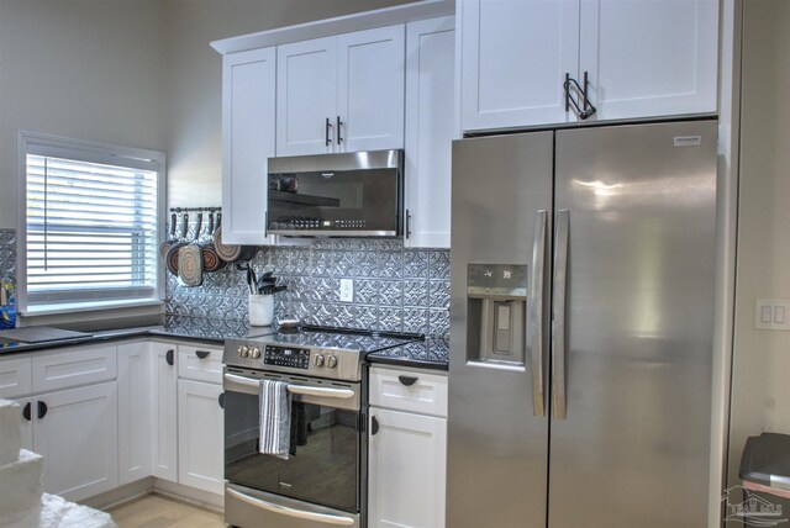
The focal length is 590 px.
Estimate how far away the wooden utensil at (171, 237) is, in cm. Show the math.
Endpoints: (177, 215), (162, 261)
True size ≈ 32.5 cm
Size in pixels = √((177 - 162)² + (261 - 215)²) = 48 px
Depth = focal length × true size / size in pixels = 590 × 32.5 / 48 = 399.5 cm
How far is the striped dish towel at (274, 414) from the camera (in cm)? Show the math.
Endpoints: (274, 380), (274, 457)
True size ≈ 34.5 cm
Size in pixels = 457 - 380 = 77 px
Depth = focal length × true size / size in pixels = 590 × 34.5 / 77 = 264.4 cm
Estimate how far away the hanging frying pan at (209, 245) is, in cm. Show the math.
Endpoints: (209, 212), (213, 272)
True size ≈ 37.5 cm
Size in pixels = √((213 - 209)² + (272 - 212)²) = 60 px
Depth = focal length × true size / size in pixels = 590 × 37.5 / 60 = 368.8 cm
